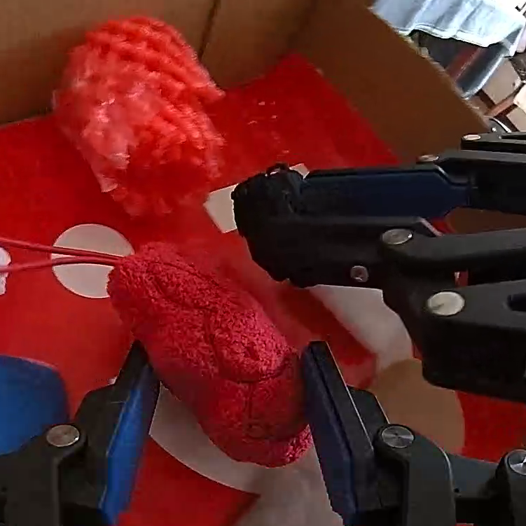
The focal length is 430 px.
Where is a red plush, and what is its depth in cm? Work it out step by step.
Position in the image: (218, 349)
Opposite edges: (171, 392), (267, 312)
Apparent size = √((267 - 171)² + (392 - 312)²) = 125 px
Actual size ≈ 3.2 cm
Distance = focal length · actual size / apparent size = 430 · 3.2 / 125 = 11.0 cm
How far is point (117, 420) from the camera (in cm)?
8.3
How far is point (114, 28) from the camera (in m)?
0.14
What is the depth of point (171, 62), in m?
0.14
